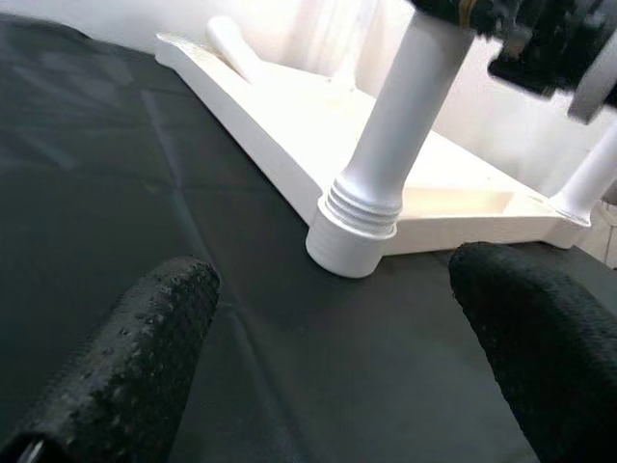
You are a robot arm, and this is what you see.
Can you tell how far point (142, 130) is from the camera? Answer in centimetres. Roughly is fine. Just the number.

33

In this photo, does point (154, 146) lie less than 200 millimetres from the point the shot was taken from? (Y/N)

N

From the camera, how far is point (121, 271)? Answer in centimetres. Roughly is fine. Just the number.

18

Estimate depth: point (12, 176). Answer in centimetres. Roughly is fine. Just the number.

21

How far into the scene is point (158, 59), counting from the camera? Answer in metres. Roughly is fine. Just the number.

0.56

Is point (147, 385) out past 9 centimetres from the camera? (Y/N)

N

